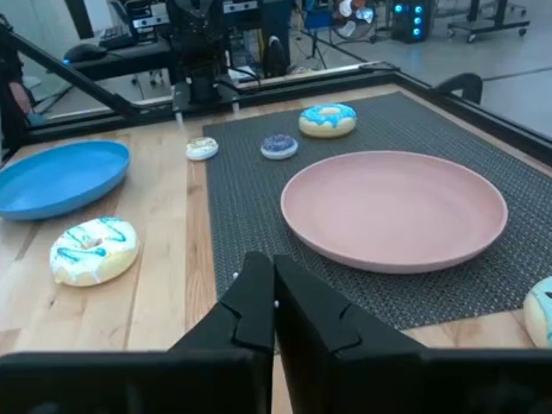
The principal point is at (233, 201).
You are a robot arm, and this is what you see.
**Question:** Find x, y, z, in cm, such that the donut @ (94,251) is at the fingertip point plus (x, y, z) along the camera axes x right, y down, z forward.
**Answer:** (-13.7, 2.6, 24.0)

